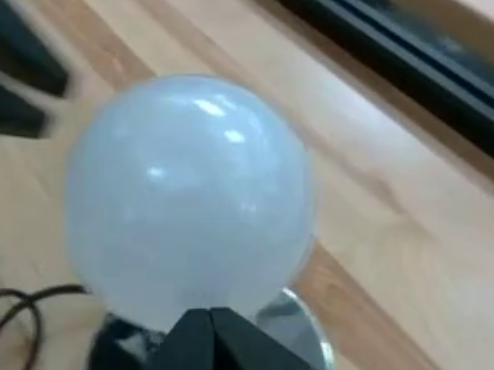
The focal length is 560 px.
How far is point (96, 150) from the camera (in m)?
0.118
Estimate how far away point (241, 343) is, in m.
0.088
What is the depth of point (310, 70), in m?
0.334
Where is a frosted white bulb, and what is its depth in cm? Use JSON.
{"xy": [191, 183], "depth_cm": 10.9}
